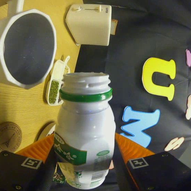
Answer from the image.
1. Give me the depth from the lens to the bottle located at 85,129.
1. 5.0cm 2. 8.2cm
2
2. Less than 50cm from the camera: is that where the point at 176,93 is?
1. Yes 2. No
2
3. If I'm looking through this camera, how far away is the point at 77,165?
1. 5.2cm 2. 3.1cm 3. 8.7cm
3
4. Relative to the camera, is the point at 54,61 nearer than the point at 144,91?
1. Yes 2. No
1
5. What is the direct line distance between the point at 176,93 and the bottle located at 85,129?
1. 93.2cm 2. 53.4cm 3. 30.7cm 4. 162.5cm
1
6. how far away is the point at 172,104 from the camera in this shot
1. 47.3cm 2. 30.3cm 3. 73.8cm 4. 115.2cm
3
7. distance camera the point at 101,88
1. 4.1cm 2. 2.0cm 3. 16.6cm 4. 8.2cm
4
